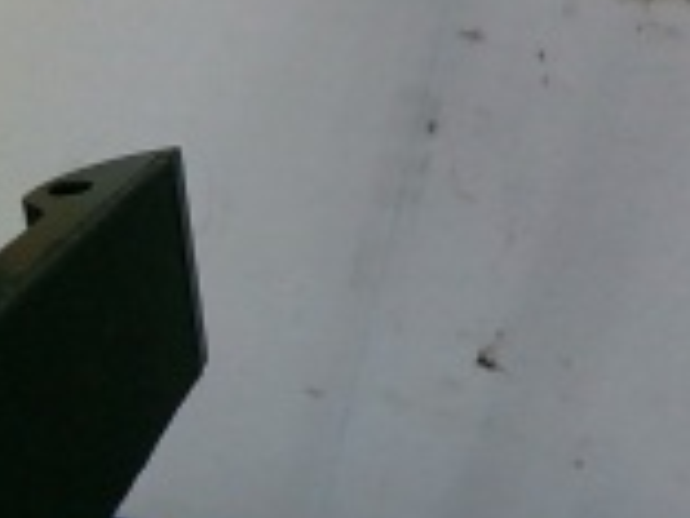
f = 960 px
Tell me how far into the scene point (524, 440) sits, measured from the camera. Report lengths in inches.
11.9 in

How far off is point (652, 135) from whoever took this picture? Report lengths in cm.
28.3 cm

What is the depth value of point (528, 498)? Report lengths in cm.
30.4 cm

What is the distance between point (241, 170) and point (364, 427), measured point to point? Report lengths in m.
0.093 m

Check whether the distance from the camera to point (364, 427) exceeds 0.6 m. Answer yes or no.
no

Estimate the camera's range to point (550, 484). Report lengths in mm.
302 mm

